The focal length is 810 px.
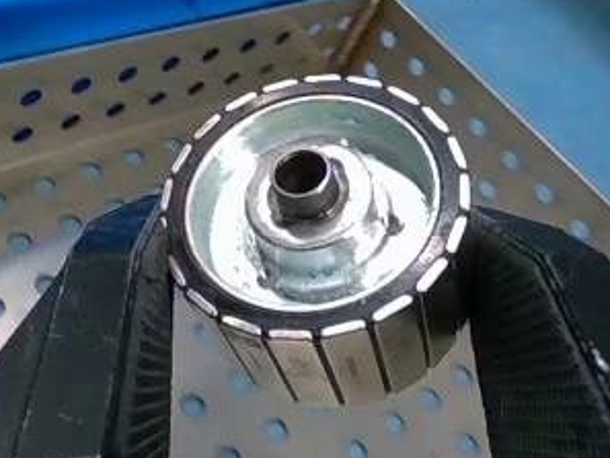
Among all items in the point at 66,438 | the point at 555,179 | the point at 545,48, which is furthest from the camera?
the point at 545,48

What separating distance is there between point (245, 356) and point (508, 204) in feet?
0.570

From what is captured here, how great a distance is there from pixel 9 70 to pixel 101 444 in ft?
0.489

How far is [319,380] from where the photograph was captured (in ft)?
0.318

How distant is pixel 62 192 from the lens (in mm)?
219

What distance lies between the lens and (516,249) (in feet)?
0.268

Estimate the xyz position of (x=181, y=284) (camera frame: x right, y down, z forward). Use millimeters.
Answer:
(-14, 6, 93)

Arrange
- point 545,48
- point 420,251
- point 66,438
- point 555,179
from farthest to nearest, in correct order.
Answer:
1. point 545,48
2. point 555,179
3. point 420,251
4. point 66,438

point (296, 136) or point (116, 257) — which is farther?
point (296, 136)

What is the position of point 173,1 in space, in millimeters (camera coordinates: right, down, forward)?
(-36, -63, 218)

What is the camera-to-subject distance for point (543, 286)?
0.249 ft

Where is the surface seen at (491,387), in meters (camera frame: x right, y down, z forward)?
(0.019, 0.016, 0.088)

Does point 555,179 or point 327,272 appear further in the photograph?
point 555,179

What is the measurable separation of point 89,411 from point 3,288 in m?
0.146

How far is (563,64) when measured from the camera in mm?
366

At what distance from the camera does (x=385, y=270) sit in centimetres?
9.0

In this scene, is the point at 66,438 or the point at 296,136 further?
the point at 296,136

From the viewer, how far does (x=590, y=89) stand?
36.1 centimetres

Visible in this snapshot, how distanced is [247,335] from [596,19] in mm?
367

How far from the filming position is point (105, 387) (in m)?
0.064

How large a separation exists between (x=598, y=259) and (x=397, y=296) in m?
0.020

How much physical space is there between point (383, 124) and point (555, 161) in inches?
6.37

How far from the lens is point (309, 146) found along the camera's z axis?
0.308ft
